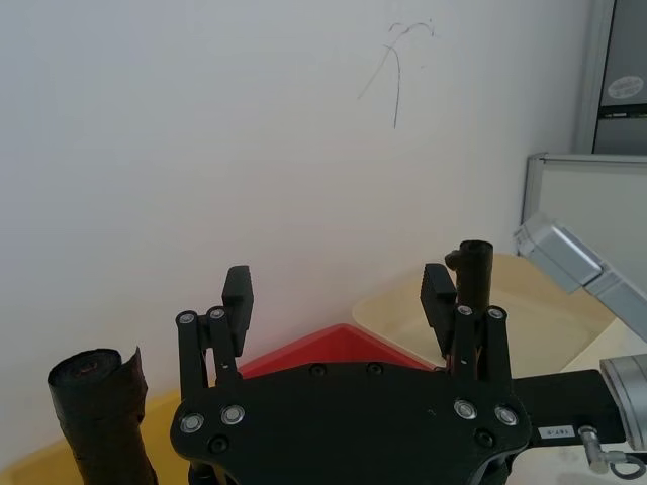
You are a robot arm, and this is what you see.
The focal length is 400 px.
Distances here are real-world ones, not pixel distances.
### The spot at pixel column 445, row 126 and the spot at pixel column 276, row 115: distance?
~11.9 inches

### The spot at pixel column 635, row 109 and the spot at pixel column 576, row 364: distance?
~28.3 inches

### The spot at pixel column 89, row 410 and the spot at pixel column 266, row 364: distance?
~8.5 inches

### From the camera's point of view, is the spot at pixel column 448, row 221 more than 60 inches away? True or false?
false

